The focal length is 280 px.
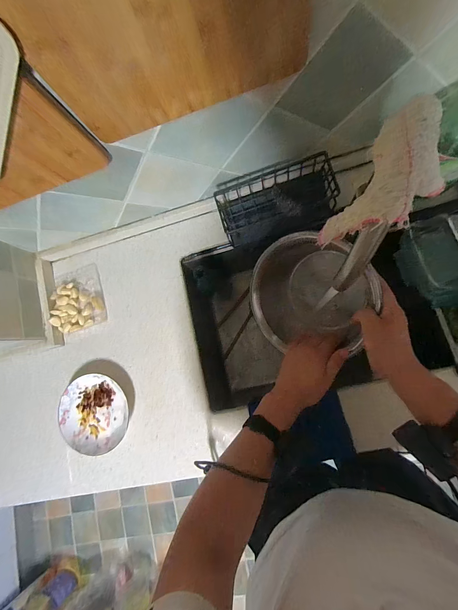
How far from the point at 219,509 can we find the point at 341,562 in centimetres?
16.0

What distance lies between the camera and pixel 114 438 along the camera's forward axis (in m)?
0.634

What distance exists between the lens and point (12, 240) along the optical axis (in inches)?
24.53

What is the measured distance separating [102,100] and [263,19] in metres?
0.202

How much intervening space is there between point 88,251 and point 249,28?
0.591 meters

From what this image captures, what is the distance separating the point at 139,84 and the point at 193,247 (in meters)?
0.361

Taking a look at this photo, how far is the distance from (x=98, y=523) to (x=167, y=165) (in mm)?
1807

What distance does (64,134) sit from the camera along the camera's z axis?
1.220 ft

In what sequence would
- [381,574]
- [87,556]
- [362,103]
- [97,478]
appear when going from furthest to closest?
[87,556]
[97,478]
[362,103]
[381,574]

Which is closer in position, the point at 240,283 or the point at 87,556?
the point at 240,283

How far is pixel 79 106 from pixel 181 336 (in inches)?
17.27

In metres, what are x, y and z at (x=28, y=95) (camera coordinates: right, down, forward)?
(-0.226, -0.236, 0.313)

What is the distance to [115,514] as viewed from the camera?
1.476 m

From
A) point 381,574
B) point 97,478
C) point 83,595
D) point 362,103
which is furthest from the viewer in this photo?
point 83,595

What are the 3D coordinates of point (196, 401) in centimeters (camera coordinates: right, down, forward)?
(-7.3, 21.5, 62.3)

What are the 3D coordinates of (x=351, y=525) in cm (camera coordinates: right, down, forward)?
(17.0, 30.6, 38.6)

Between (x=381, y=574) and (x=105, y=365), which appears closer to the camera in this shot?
(x=381, y=574)

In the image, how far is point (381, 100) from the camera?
17.86 inches

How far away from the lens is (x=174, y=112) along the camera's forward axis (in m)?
0.378

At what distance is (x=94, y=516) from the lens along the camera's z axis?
1.481m

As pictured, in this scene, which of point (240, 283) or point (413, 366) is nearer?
point (413, 366)

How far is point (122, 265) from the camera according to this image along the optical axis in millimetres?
686

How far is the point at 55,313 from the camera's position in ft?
2.211
